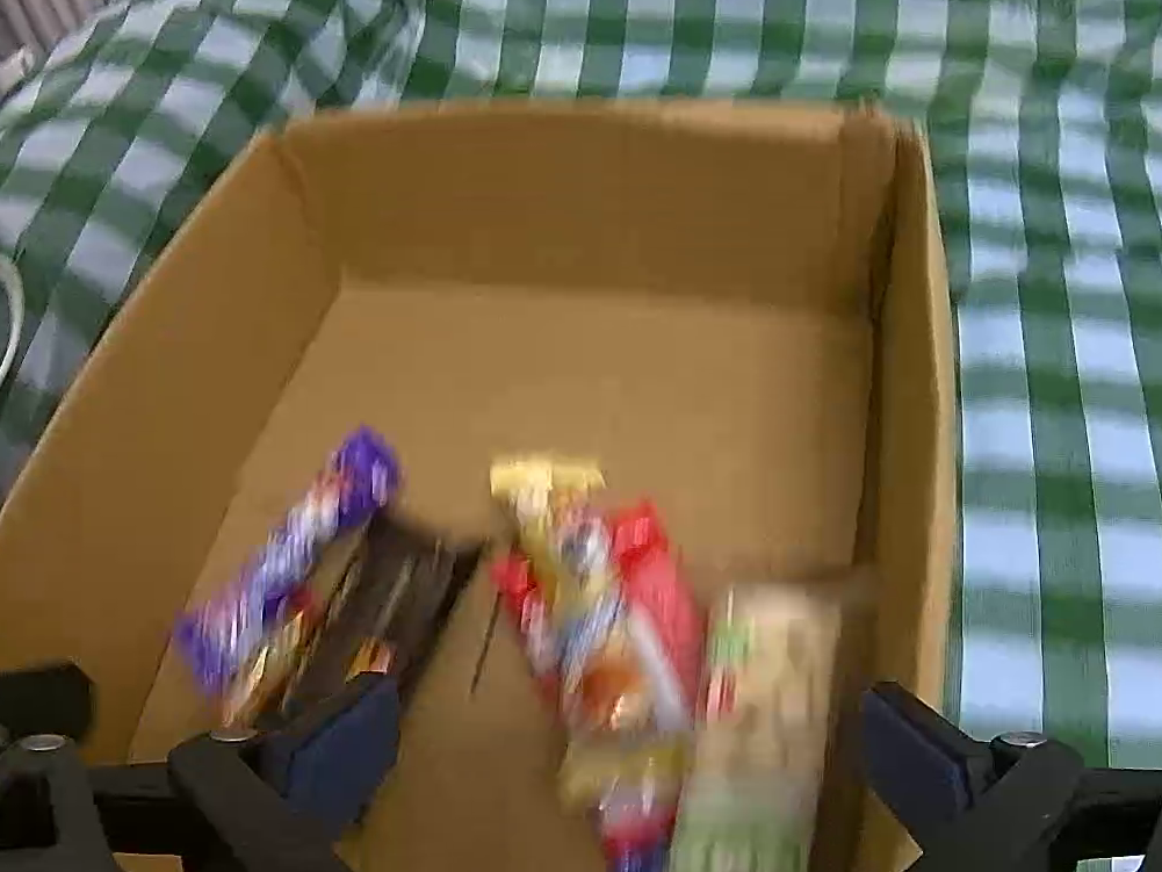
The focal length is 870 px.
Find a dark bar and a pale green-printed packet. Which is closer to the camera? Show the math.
Dark bar: at (384, 615), depth ~ 28.9 cm
Pale green-printed packet: at (756, 755), depth ~ 22.4 cm
Comparison: 22.4 < 28.9
Closer to the camera: pale green-printed packet
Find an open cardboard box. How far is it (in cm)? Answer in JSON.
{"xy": [593, 174], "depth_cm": 33.2}
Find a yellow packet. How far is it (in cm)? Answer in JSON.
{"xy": [593, 627], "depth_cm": 25.4}
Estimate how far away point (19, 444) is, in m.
0.293
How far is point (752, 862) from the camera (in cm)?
21.0
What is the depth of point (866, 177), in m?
0.298
